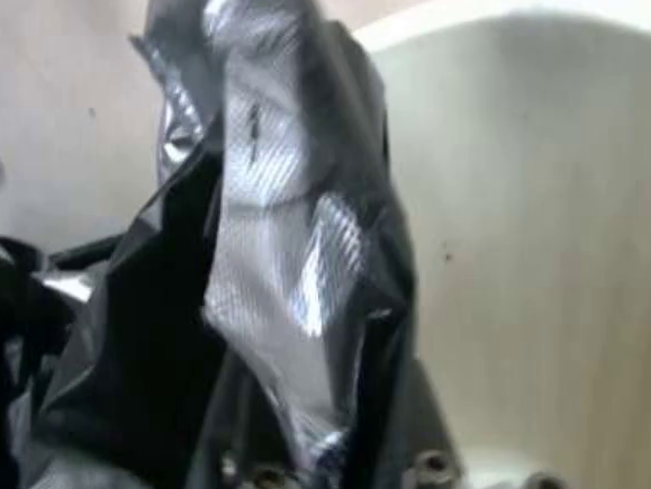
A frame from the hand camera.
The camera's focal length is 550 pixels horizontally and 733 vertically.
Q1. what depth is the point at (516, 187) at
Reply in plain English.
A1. The estimated depth of the point at (516, 187) from the camera is 25.0cm.

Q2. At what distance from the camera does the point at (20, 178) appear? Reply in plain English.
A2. Measured from the camera, the point at (20, 178) is 53.9cm away.

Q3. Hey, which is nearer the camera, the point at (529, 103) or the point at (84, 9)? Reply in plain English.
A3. Checking the point at (529, 103) against the point at (84, 9), the one with less depth is the point at (529, 103).

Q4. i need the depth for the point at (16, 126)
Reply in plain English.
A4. In camera coordinates, the point at (16, 126) has a depth of 50.1cm.

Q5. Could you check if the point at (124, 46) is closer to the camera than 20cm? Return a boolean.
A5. False

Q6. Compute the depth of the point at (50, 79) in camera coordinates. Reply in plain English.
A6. Measured from the camera, the point at (50, 79) is 47.1cm away.

